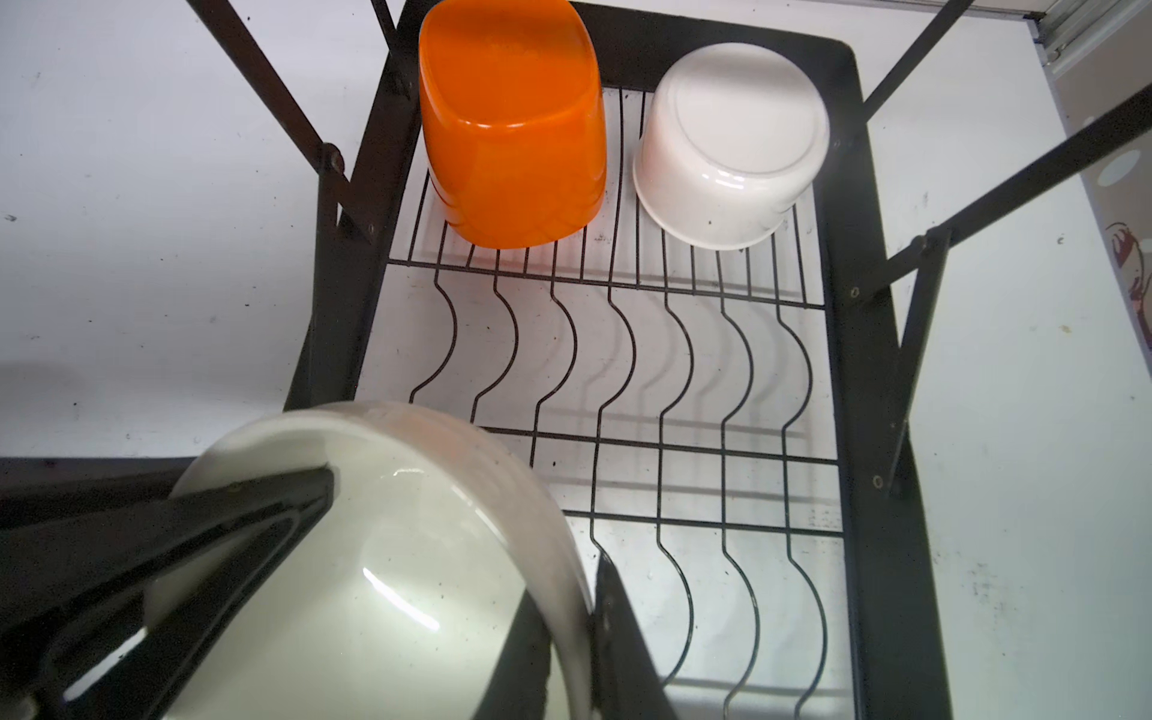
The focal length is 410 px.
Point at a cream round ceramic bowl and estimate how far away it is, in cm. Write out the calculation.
Location: (734, 143)
Opposite edges: (648, 121), (817, 174)
Size in pixels = sqrt((817 - 648)^2 + (174 - 121)^2) = 177 px
True size: about 9.4 cm
Distance from the camera = focal length * true size / size in pixels = 410 * 9.4 / 177 = 21.8 cm
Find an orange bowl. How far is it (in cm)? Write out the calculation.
Location: (510, 73)
Opposite edges: (424, 128), (603, 114)
Size in pixels = sqrt((603 - 424)^2 + (128 - 114)^2) = 180 px
True size: about 8.8 cm
Distance from the camera = focal length * true size / size in pixels = 410 * 8.8 / 180 = 20.0 cm
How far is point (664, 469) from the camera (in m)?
0.226
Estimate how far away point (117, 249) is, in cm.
26.5
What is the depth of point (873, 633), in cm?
19.7
